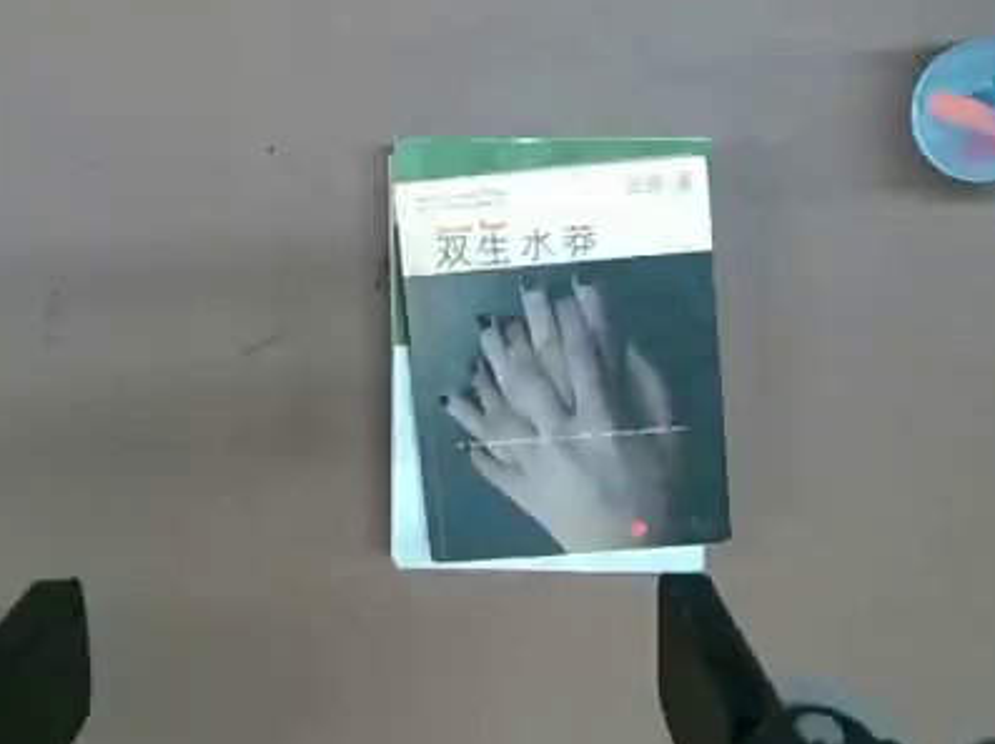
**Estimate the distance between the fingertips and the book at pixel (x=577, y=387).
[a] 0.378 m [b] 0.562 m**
a

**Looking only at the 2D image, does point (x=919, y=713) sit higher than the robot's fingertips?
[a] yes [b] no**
b

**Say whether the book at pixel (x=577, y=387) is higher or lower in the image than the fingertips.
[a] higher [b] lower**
a

